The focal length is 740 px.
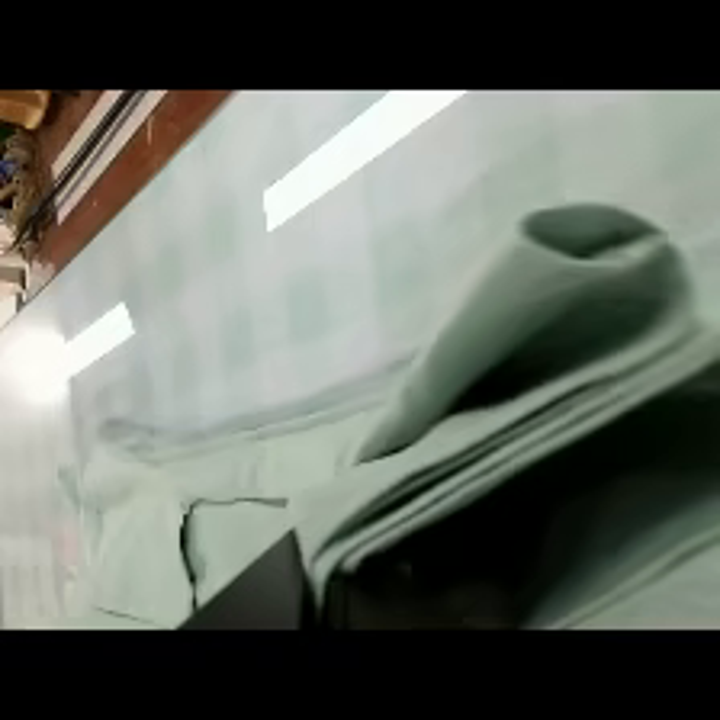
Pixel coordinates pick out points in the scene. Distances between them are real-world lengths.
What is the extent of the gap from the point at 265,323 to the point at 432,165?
15.8 centimetres

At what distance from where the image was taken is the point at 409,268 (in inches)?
14.43

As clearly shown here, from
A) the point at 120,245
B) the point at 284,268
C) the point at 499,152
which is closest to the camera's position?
the point at 499,152

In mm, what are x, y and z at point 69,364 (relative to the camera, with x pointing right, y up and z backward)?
(-240, 36, -729)

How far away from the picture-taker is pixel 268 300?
1.520ft

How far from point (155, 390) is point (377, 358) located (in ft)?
0.83

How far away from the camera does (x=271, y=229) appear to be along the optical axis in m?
0.46

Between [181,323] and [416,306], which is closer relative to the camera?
[416,306]

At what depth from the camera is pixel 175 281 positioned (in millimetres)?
558

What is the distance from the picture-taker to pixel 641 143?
272 mm

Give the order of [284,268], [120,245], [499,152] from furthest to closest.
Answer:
1. [120,245]
2. [284,268]
3. [499,152]

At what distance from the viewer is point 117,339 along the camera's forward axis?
0.64 m

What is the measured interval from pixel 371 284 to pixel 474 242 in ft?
0.23

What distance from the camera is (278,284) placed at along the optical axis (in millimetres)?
454

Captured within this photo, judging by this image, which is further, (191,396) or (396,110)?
(191,396)

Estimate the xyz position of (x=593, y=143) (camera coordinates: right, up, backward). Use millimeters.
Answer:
(109, 100, -286)

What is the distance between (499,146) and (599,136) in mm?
47

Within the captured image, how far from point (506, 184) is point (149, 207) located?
0.35m

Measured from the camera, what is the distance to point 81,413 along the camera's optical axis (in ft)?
2.30

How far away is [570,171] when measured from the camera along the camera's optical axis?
0.966 feet

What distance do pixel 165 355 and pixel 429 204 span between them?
0.28 m

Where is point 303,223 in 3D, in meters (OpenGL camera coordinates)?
(-0.005, 0.104, -0.433)
